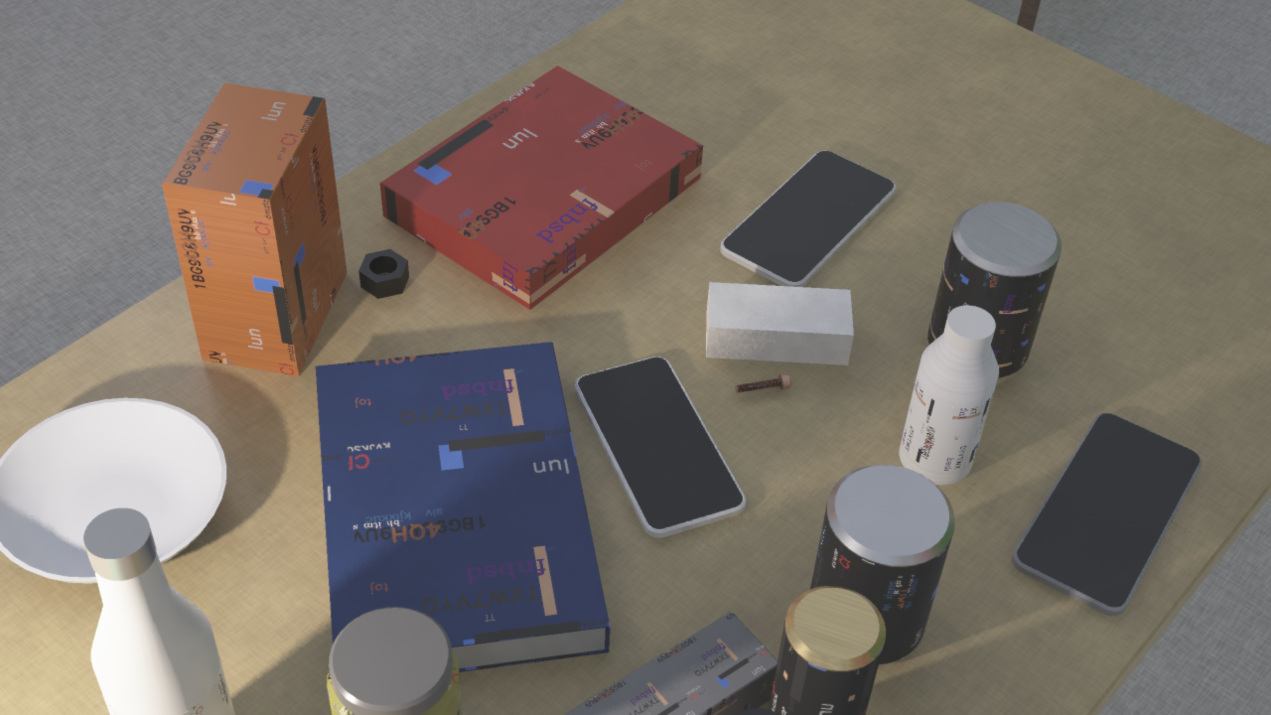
Is the bottle located at (951, 398) less than 0.7 meters away from where the picture was taken?
Answer: No.
Work out how far the spot at (1040, 198) is from the camera's viewpoint. Roughly is fine.
Answer: 1.3 meters.
Camera-to-nut located at (383, 265) range? Roughly is fine.
Answer: 1.2 meters.
Give me the range from the camera to the spot at (719, 138). Roughly is fine.
Answer: 1.3 meters.
Need depth of the box located at (258, 227) from the camera. Roughly is fine.
Answer: 1.0 meters.
